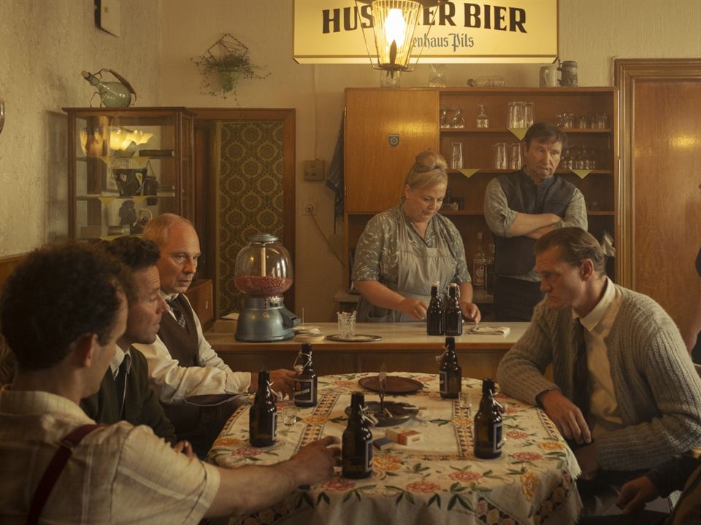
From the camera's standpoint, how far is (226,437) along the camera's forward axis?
225 centimetres

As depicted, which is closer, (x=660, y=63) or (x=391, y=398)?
(x=391, y=398)

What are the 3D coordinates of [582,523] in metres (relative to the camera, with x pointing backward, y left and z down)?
(-2.31, -0.64, 0.72)

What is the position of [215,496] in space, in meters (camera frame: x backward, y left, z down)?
(-1.58, 0.25, 0.44)

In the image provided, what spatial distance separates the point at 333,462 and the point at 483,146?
187 inches

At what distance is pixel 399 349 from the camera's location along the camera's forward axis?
11.8 feet

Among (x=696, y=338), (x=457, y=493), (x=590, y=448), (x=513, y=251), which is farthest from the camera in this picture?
(x=513, y=251)

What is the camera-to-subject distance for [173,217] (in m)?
3.17

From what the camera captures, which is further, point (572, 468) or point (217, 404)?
point (217, 404)

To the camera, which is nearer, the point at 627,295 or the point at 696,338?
the point at 627,295

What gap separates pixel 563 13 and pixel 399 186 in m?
1.92

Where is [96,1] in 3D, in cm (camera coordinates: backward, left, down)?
(-540, 161, -166)

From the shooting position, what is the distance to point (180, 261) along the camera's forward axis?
307cm

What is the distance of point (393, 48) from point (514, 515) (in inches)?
89.7

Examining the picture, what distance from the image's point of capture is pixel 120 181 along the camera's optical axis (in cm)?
512

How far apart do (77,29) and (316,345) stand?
2.74m

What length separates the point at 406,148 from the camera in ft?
19.9

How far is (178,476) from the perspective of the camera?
4.87ft

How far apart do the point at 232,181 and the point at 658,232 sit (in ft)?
14.1

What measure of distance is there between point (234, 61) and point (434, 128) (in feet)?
5.33

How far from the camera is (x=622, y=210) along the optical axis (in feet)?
21.0

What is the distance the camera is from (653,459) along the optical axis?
239cm

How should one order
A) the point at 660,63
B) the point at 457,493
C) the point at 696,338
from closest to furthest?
the point at 457,493, the point at 696,338, the point at 660,63
